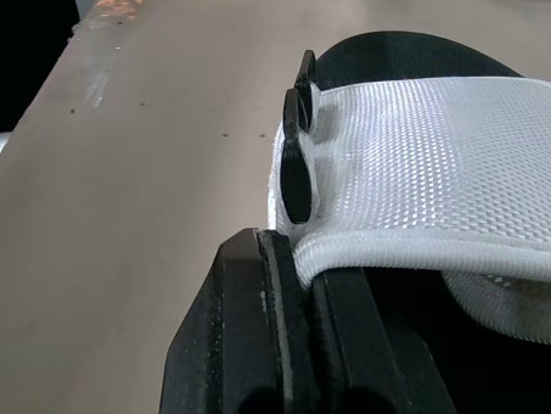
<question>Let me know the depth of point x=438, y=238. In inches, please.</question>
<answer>2.8</answer>
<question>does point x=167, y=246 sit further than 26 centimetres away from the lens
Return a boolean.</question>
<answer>False</answer>
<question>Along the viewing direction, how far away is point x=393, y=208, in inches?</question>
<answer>3.0</answer>
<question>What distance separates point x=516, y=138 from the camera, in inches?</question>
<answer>3.9</answer>
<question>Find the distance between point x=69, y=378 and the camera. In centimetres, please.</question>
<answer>12.4</answer>
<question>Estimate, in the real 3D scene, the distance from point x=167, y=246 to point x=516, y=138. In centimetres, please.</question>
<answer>10.3</answer>
